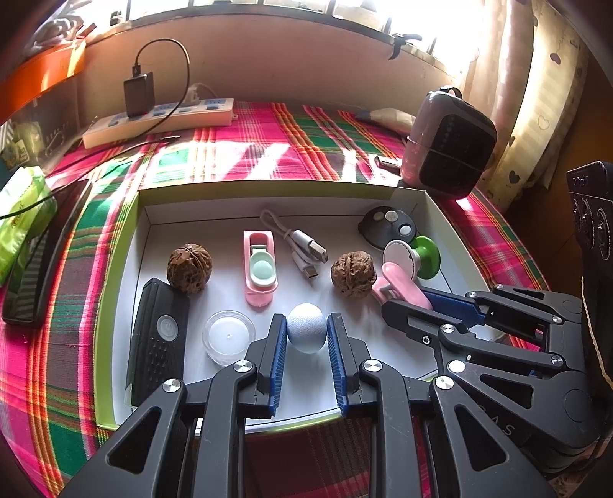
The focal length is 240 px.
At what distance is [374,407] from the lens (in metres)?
0.065

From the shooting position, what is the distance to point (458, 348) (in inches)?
3.37

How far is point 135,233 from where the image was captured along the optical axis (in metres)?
0.125

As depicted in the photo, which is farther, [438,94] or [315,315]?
[438,94]

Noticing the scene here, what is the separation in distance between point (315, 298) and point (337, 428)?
8.0 cm

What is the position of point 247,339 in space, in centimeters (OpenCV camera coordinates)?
(-2.9, 3.8, 10.8)

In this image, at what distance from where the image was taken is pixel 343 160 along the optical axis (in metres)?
0.269

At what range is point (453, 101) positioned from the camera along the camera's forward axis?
0.173 metres

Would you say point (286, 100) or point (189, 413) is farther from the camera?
point (286, 100)

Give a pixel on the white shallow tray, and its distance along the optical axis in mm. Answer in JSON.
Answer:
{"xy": [368, 199], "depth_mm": 189}

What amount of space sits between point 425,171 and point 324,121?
0.707 feet

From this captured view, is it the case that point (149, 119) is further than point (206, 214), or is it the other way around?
point (149, 119)

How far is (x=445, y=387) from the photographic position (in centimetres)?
6.2

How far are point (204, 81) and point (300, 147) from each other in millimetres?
292

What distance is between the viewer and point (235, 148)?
0.241 m

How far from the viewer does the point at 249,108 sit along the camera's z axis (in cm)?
34.6

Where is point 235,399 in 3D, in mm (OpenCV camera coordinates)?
(-22, 43, 61)

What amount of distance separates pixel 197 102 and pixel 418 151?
31.6 cm
